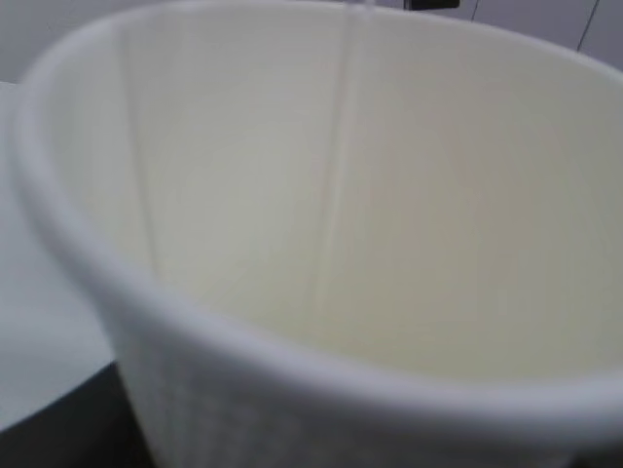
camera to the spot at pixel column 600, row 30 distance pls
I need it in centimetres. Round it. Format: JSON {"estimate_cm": 153}
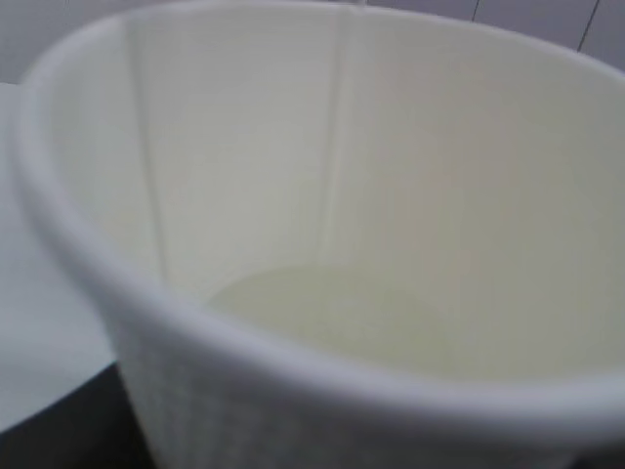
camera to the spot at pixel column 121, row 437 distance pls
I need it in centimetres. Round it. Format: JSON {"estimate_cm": 9}
